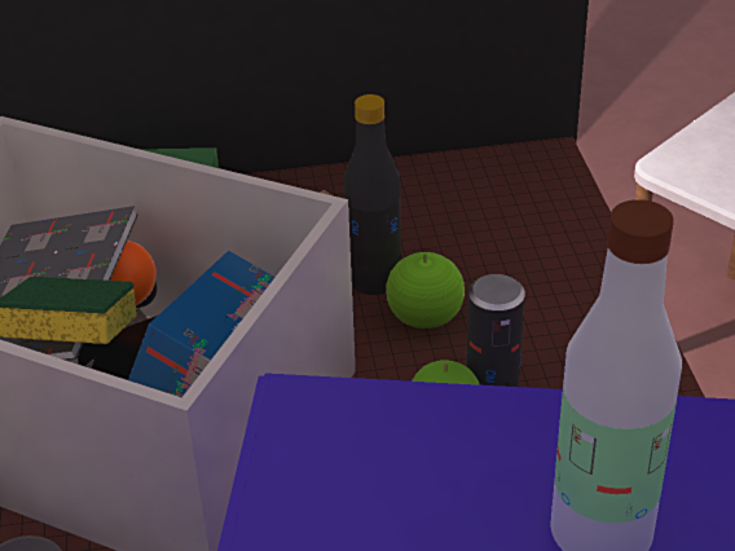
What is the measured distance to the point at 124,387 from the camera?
1045mm

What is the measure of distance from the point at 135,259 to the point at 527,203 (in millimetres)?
519

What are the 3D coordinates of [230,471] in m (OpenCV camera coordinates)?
(-0.117, 0.169, 1.133)

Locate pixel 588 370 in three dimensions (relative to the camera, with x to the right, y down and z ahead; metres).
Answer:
(0.114, 0.049, 0.693)

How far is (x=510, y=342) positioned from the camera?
1.27 metres

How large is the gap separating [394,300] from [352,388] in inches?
19.66

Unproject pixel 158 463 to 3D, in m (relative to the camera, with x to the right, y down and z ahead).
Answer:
(-0.172, 0.155, 1.084)

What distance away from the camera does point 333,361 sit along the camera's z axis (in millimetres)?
1303

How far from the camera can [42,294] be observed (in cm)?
116.8

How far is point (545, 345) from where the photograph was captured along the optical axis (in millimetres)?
1396

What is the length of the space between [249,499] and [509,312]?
486 mm

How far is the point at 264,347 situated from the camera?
3.725 feet

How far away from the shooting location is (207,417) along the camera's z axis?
1.06 meters

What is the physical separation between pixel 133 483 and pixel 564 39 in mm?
816

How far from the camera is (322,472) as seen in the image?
83.6cm

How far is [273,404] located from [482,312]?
407 mm

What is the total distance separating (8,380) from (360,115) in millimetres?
454

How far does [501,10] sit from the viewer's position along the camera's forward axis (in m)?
1.59
